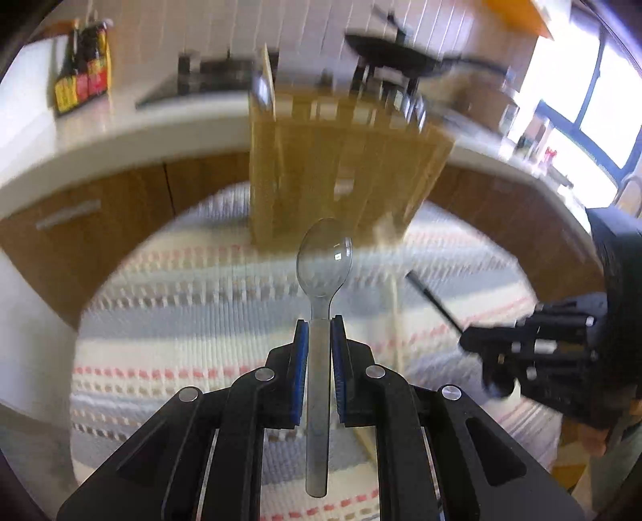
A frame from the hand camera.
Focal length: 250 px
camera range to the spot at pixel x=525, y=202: 0.686 m.
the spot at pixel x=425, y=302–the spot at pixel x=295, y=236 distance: 0.151 m.
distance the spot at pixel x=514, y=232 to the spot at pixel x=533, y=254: 0.124 m.
